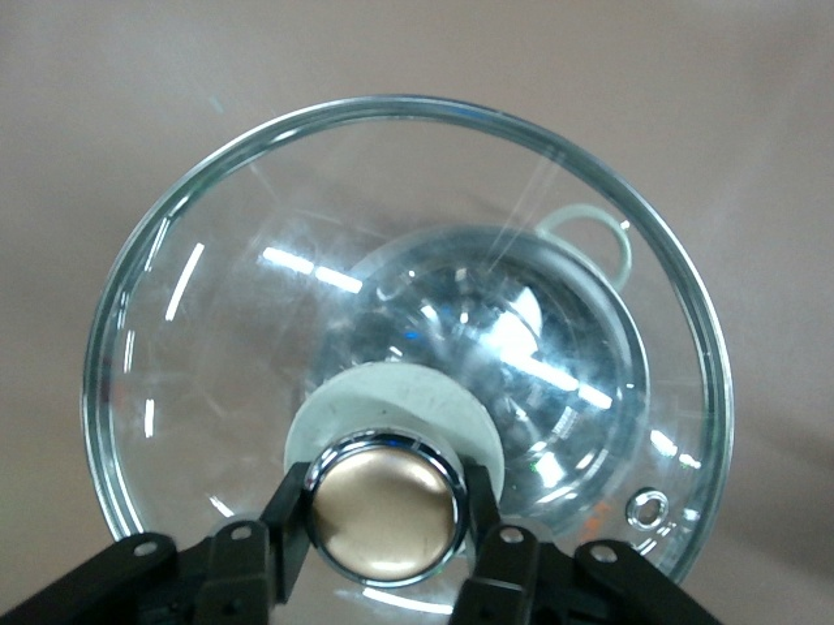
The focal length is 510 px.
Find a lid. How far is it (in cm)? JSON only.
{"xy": [606, 393], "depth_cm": 27.0}
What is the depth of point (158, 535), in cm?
11.0
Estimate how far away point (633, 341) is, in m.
0.267
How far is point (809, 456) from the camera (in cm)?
47.8
